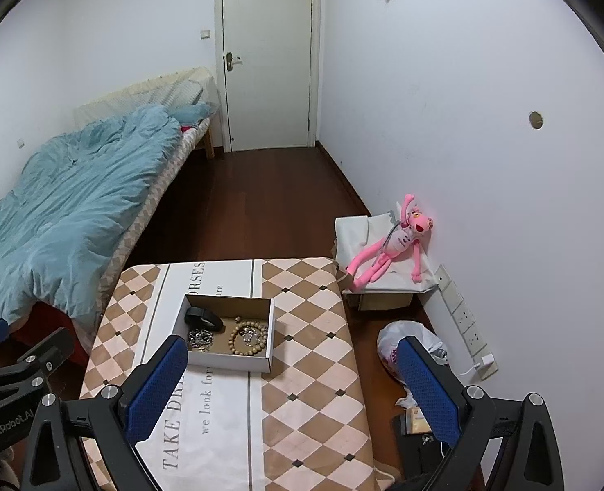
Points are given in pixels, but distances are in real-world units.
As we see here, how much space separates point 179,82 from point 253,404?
239.5 cm

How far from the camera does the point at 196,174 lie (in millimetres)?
2001

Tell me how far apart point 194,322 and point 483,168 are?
83.9cm

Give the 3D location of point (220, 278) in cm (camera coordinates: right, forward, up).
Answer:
(-19.3, 57.1, -7.5)

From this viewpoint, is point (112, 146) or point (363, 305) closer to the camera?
point (363, 305)

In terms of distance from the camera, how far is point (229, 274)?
0.582m

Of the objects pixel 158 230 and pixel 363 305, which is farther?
pixel 158 230

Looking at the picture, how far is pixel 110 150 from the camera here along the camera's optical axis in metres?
1.165

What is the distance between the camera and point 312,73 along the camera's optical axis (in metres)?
1.988

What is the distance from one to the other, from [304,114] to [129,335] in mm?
2394

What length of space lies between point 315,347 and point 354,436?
7.34 inches

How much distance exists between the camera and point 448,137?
699 mm

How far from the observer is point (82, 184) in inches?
30.15

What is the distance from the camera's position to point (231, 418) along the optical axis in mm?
336

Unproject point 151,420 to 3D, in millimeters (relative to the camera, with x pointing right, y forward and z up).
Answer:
(-53, 61, -61)

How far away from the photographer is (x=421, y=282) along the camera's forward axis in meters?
0.899

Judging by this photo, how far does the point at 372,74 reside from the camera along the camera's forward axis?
111.0 centimetres

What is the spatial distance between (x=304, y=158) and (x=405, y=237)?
160.4 cm

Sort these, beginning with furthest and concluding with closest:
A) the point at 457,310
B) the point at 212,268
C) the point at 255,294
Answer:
the point at 457,310, the point at 212,268, the point at 255,294

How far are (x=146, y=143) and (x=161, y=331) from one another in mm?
1062

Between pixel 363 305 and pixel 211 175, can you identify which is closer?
pixel 363 305

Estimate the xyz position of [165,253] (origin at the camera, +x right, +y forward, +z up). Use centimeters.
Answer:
(-75.4, 125.8, -3.3)

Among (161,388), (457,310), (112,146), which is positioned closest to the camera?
(161,388)
